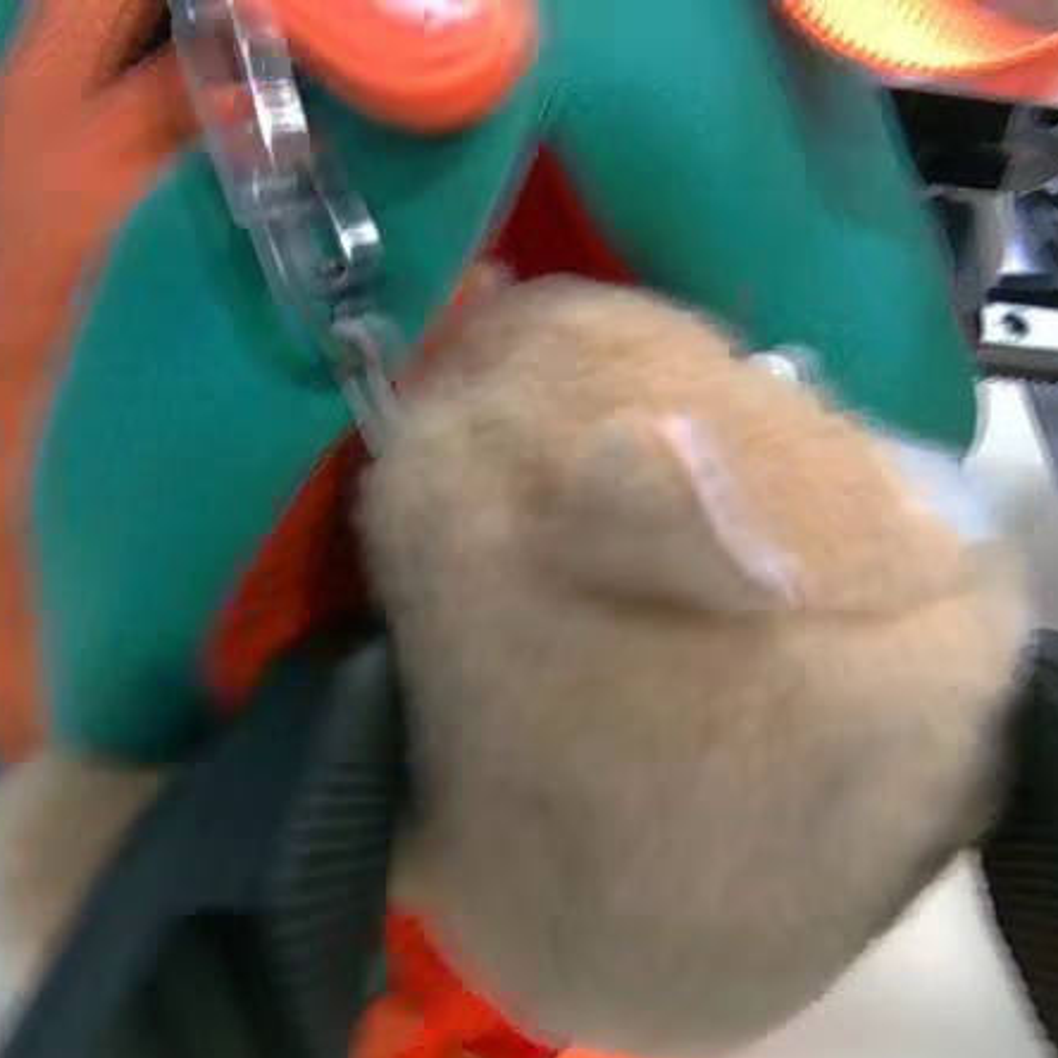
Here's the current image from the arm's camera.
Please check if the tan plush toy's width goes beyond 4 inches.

no

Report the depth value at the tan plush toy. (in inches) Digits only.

2.7

